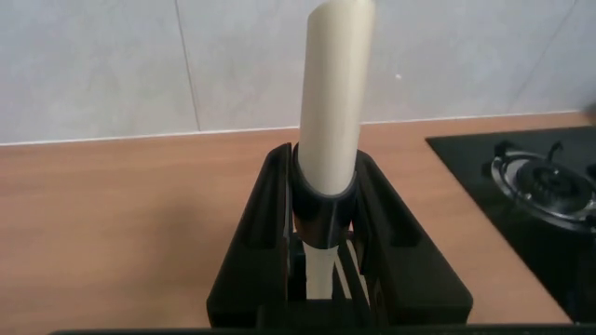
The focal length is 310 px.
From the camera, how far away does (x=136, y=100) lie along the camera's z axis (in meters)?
0.601

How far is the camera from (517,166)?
64.2 centimetres

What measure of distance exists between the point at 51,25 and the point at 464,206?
774mm

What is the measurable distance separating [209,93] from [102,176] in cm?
25.0

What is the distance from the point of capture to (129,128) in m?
0.637

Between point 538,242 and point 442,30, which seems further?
point 442,30

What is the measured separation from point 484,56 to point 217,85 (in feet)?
1.996

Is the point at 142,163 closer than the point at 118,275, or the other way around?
the point at 118,275

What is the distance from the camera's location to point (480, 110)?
81.2 centimetres

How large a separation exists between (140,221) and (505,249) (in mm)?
596

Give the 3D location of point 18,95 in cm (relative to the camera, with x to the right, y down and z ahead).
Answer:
(-51.1, -13.8, 55.0)

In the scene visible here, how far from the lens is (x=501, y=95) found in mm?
795

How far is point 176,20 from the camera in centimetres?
51.6

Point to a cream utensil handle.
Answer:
(338, 84)

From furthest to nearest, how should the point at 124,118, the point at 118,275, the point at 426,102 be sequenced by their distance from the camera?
the point at 426,102
the point at 124,118
the point at 118,275

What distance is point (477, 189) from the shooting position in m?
0.599

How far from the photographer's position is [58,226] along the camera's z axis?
454mm

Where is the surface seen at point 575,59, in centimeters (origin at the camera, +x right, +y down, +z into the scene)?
(70.9, -28.3, 76.3)
